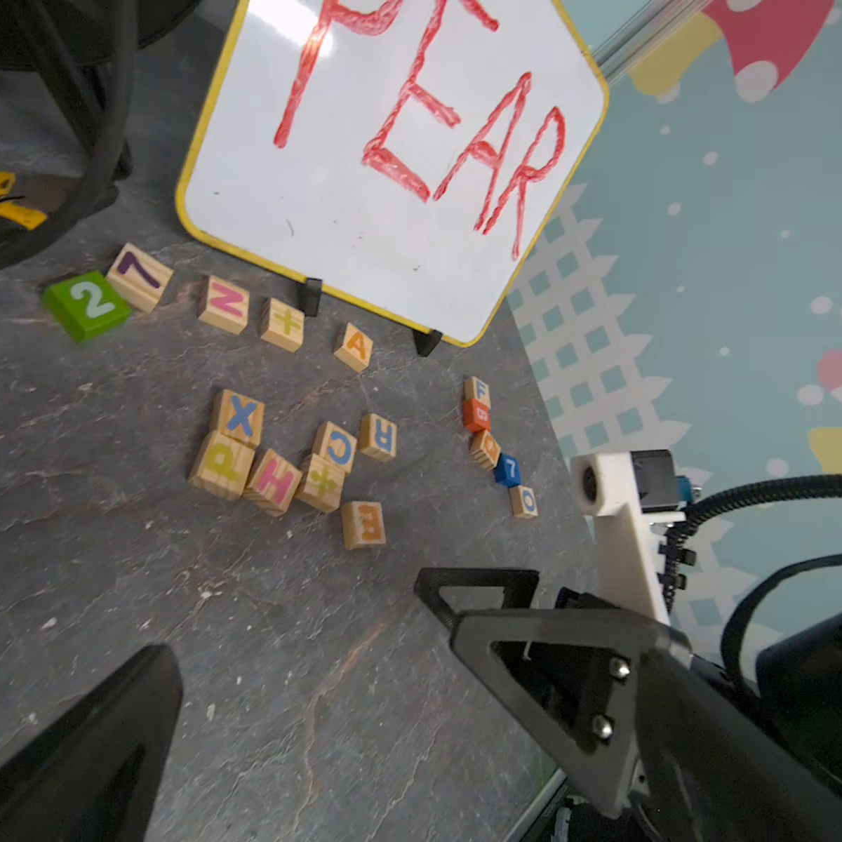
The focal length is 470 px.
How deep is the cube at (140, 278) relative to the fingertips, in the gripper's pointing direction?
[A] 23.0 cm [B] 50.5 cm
[A]

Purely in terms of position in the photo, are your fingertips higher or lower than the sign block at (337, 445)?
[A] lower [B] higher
[A]

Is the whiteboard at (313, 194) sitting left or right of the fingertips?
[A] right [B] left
[B]

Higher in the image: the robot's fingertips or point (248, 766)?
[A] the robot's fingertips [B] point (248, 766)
[A]

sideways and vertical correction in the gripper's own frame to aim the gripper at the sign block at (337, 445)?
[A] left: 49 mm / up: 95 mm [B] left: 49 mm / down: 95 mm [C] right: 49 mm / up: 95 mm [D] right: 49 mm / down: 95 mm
[B]

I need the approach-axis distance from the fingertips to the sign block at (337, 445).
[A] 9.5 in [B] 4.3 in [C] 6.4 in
[A]

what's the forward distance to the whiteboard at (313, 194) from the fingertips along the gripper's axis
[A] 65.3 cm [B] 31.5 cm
[B]

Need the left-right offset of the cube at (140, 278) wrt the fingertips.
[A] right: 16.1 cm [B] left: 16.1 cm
[B]

